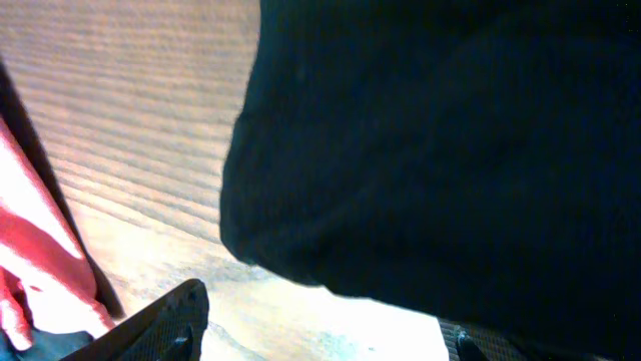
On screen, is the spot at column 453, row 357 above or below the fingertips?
below
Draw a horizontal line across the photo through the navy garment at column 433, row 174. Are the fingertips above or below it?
below
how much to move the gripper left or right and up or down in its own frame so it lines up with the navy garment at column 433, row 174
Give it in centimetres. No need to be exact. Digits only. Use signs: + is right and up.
3, 3
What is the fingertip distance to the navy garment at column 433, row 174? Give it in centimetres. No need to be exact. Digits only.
5
